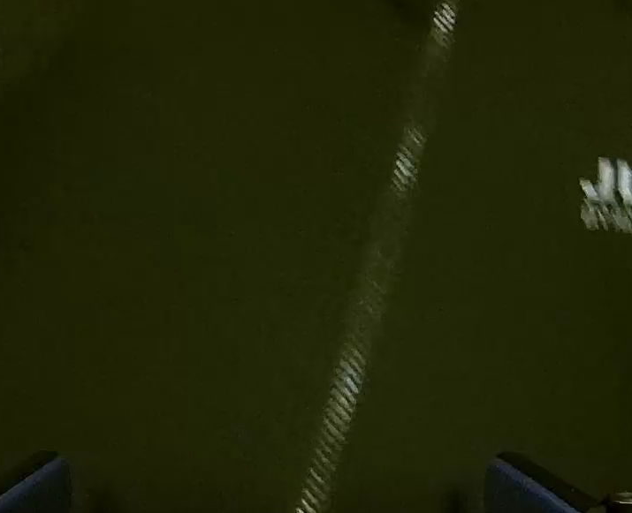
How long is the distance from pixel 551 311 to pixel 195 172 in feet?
0.430

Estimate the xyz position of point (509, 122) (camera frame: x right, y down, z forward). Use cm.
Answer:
(7.3, -5.1, 23.6)

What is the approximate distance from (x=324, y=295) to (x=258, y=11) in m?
0.134

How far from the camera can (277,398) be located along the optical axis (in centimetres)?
19.1

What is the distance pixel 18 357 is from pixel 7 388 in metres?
0.011

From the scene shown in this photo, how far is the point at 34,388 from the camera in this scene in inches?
7.64

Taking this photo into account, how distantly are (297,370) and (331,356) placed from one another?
11 mm

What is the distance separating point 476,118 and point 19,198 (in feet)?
0.572

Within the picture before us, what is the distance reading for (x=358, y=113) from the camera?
0.240m

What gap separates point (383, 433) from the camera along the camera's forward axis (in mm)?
185

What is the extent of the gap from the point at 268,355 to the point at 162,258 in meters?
0.050

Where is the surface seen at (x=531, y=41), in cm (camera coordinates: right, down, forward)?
(9.2, -9.1, 25.5)

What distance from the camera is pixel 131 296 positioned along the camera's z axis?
20.9 centimetres

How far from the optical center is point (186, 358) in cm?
19.8

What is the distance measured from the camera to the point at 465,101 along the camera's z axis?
0.792 ft

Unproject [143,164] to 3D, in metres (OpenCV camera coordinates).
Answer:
(-0.063, -0.034, 0.233)

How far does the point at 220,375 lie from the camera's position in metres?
0.196

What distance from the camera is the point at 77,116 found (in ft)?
0.803
